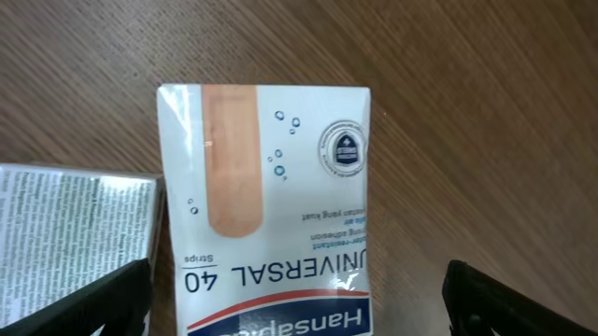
| distance between pixel (130, 71) and pixel (68, 36) (cm) | 3 |
| Euclidean distance pixel (124, 98) to pixel (557, 28) (cm) | 27 |
| pixel (347, 116) camera depth (cm) | 12 |
| pixel (124, 98) camera range (cm) | 14 |
| camera depth of pixel (130, 71) (cm) | 14 |
